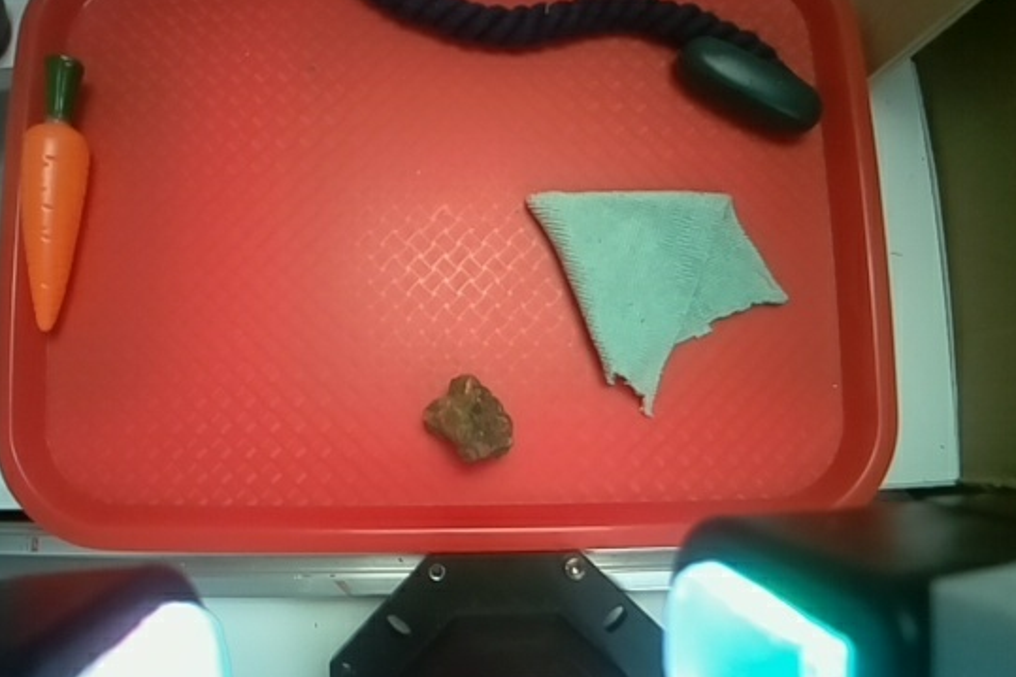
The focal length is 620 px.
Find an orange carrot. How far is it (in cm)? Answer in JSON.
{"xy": [49, 195], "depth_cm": 26.9}
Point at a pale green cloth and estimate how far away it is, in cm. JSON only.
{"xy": [662, 278], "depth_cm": 28.2}
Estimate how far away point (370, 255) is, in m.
0.285
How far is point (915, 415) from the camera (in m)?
0.288
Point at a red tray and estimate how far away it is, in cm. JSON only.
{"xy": [255, 495], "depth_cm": 28.0}
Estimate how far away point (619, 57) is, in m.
0.292
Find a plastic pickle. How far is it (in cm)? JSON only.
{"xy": [745, 80], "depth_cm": 27.5}
